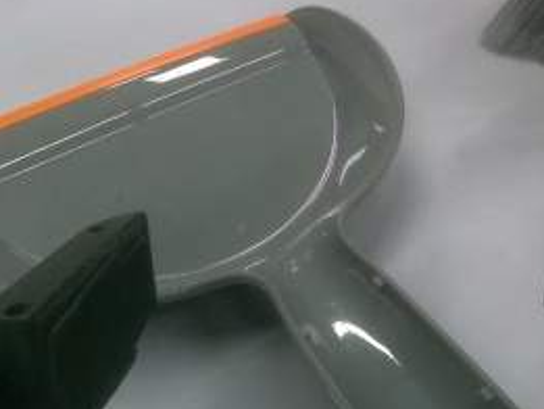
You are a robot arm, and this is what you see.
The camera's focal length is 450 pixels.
farther from camera: the surface at (153, 213) or the surface at (251, 51)?
1) the surface at (153, 213)
2) the surface at (251, 51)
Answer: 2) the surface at (251, 51)
How far into the scene is the surface at (536, 130), counting from the camera?
1) 0.121 m
2) 0.185 m
Answer: 2) 0.185 m
Please tell me whether the surface at (511, 220) or the surface at (359, 134) is farther from the camera.
1) the surface at (511, 220)
2) the surface at (359, 134)
Answer: 2) the surface at (359, 134)
